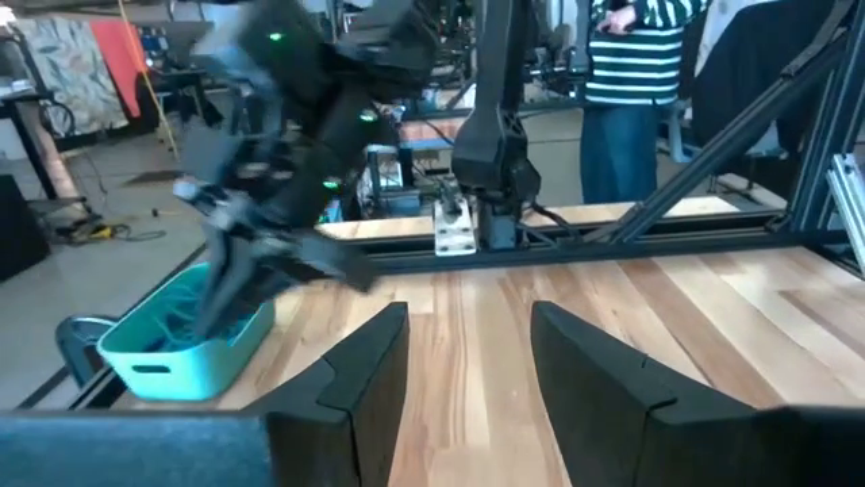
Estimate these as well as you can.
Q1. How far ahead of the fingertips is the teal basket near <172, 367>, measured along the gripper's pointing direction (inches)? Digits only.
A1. 7.5

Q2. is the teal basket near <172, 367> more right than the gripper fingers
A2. No.

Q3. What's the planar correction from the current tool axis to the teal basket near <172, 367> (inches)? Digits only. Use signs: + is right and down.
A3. -8.5, 5.9

